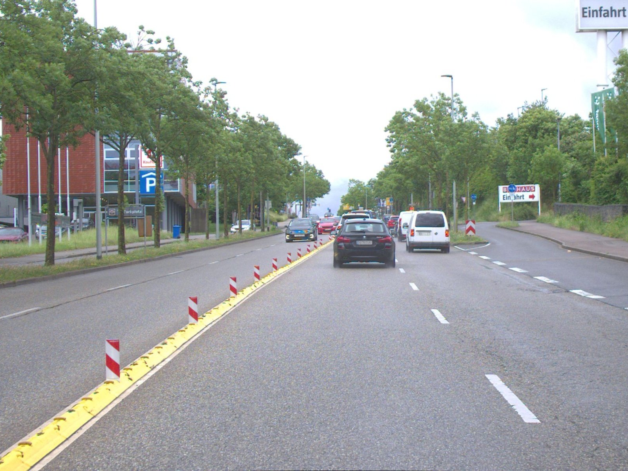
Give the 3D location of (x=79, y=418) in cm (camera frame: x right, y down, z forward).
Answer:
(-180, 140, 1036)

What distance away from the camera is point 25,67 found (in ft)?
109

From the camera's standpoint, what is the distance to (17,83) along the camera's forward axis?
31.7m

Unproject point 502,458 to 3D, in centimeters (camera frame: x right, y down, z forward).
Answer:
(121, 142, 864)

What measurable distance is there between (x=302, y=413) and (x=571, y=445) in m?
2.32

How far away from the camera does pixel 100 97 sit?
40782 millimetres

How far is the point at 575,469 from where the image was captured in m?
8.25

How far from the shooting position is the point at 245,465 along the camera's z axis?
8238 millimetres

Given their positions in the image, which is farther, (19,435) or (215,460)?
(19,435)

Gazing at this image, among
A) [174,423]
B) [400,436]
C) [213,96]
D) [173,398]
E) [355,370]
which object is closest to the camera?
[400,436]

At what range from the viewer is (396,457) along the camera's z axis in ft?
28.0

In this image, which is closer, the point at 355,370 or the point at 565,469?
the point at 565,469

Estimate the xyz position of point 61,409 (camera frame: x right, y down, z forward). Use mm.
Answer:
(-1958, 1342, 10483)

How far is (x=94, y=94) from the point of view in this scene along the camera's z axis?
43961 mm

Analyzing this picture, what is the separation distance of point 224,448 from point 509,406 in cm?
302

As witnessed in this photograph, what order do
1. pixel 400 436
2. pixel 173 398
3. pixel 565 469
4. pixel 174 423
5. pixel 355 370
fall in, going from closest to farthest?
pixel 565 469 → pixel 400 436 → pixel 174 423 → pixel 173 398 → pixel 355 370

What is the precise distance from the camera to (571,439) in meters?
9.35

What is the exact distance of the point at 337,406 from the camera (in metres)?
10.9

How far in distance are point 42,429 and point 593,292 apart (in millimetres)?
19927

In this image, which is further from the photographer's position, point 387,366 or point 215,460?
point 387,366

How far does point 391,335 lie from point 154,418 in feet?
24.2

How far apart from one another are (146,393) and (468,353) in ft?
15.7

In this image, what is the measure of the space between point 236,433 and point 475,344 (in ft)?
23.4
